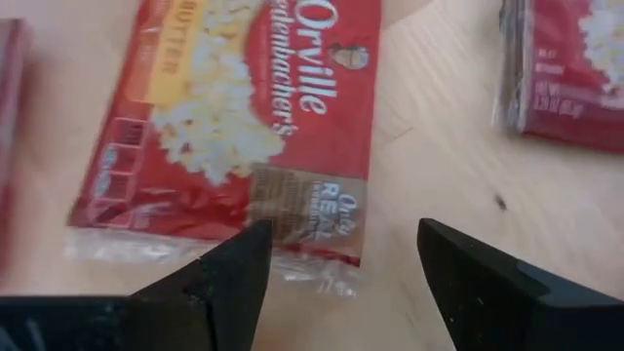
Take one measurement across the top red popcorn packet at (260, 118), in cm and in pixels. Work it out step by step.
Actual size ≈ 9.8 cm
Endpoints: (113, 100), (370, 133)
Size in pixels = √((370 − 113)² + (133 − 100)²) = 259 px
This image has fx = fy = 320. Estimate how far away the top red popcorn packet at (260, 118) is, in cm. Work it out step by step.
Distance from the camera = focal length × actual size ÷ size in pixels = 320 × 9.8 ÷ 259 = 12.1 cm
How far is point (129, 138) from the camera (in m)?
0.12
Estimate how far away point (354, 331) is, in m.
0.12
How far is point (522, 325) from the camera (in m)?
0.06
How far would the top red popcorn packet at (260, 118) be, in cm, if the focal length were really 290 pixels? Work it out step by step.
Distance from the camera = focal length × actual size ÷ size in pixels = 290 × 9.8 ÷ 259 = 11.0 cm
